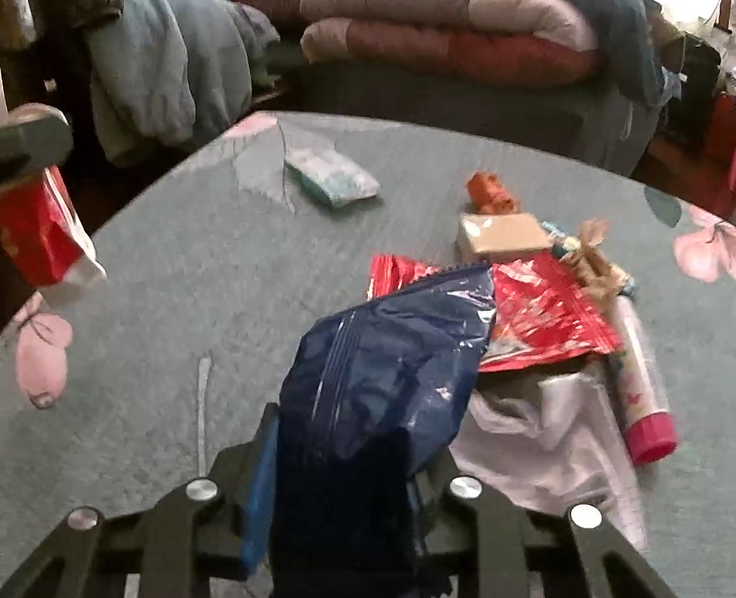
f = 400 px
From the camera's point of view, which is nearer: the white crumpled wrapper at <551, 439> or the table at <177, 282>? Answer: the white crumpled wrapper
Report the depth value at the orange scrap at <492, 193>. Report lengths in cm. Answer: 26.1 centimeters
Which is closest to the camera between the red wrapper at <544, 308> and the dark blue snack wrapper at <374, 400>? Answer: the dark blue snack wrapper
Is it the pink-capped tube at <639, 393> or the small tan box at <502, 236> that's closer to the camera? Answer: the pink-capped tube
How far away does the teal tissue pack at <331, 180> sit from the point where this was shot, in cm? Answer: 28.3 centimeters
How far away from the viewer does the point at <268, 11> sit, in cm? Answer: 75.4 centimeters
